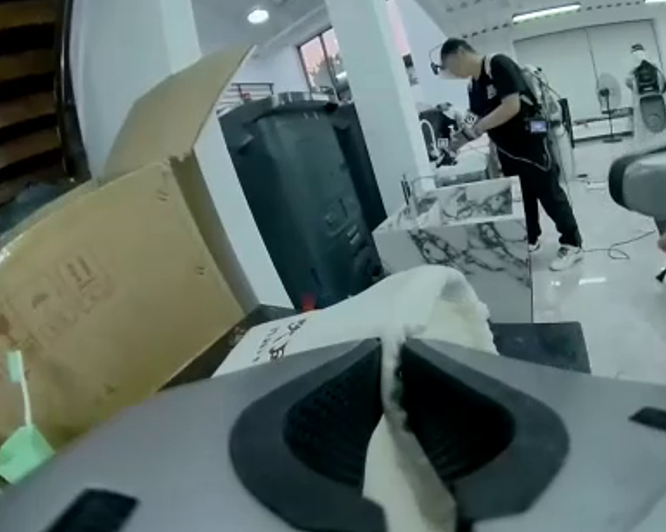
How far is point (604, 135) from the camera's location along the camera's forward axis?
2.98 meters

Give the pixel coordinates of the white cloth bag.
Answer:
(435, 299)

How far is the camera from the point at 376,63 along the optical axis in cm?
93.5

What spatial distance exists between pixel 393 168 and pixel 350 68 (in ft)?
1.75

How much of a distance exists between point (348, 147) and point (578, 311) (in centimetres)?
160.1

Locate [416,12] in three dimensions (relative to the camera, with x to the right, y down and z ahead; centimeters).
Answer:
(144.8, -506.2, 354.9)

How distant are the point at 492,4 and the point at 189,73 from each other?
4.74 m

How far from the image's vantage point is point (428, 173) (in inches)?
48.14

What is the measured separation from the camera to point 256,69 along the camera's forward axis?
5801 mm

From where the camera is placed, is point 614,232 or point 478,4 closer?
point 614,232

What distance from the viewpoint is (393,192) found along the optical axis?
49.09 inches

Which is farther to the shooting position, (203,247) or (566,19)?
(566,19)

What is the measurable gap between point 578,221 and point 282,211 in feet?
7.97

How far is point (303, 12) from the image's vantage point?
15.043 ft

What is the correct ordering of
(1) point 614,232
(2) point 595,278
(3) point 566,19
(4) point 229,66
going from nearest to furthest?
(4) point 229,66 → (2) point 595,278 → (1) point 614,232 → (3) point 566,19

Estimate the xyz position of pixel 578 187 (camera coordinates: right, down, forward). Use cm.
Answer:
(284.5, -81.3, 212.5)

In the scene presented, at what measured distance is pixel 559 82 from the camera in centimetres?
312.6

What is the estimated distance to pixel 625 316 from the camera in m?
0.88
